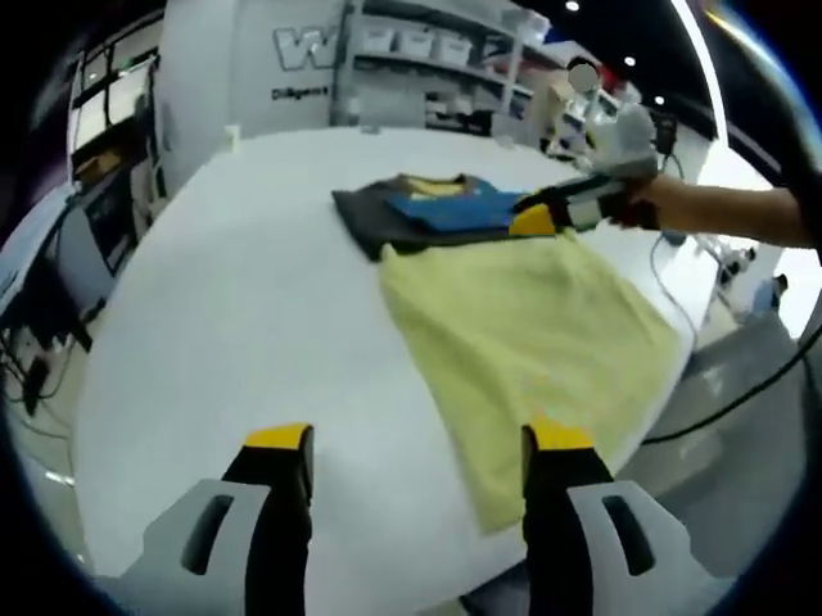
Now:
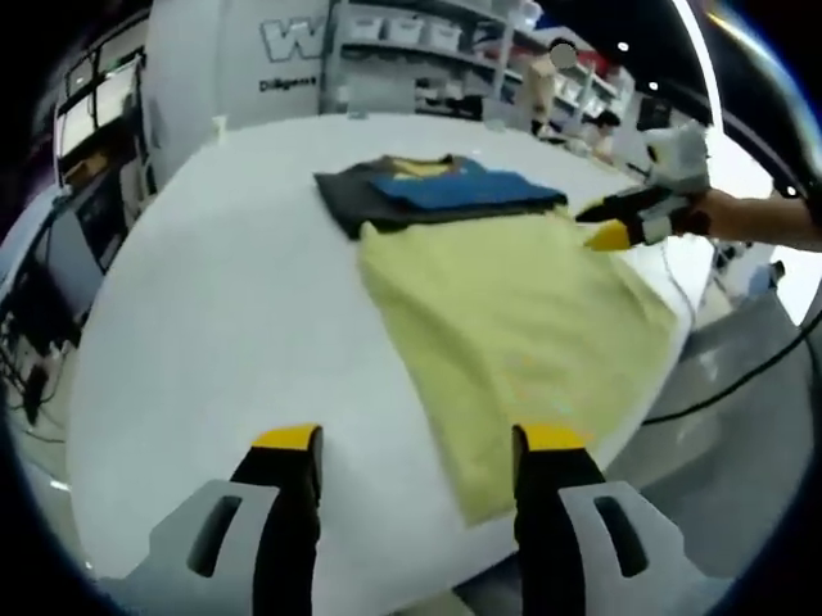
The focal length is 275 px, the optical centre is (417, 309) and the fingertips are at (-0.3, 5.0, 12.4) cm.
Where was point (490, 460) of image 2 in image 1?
[509, 474]
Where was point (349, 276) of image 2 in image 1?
[370, 297]
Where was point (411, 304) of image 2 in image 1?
[431, 326]
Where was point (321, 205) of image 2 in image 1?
[339, 223]
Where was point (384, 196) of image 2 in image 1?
[403, 217]
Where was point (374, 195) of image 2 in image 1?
[392, 215]
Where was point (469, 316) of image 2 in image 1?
[486, 337]
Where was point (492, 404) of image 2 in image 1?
[510, 422]
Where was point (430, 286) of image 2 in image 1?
[450, 308]
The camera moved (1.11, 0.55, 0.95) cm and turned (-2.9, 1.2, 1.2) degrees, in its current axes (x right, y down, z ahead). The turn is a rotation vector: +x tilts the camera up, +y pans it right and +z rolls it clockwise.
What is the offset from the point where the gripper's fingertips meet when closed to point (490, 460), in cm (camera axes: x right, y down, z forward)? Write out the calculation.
Match in image 1: (509, 474)
Lens distortion: too large to triangulate
Estimated depth ≈ 12.9 cm
Right of the camera ≈ 3.9 cm
Down from the camera ≈ 8.2 cm
From the fingertips = (right, down, depth) - fingertips = (3.9, 8.2, 12.9) - (-0.3, 5.0, 12.4) = (4.2, 3.2, 0.5) cm
If I closed now, would that point be between the fingertips? no
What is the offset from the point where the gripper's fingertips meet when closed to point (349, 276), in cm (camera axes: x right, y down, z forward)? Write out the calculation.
Match in image 1: (370, 297)
Lens distortion: too large to triangulate
Estimated depth ≈ 21.6 cm
Right of the camera ≈ -5.5 cm
Down from the camera ≈ -2.7 cm
From the fingertips = (right, down, depth) - fingertips = (-5.5, -2.7, 21.6) - (-0.3, 5.0, 12.4) = (-5.2, -7.7, 9.2) cm
If I closed now, would that point be between the fingertips? no
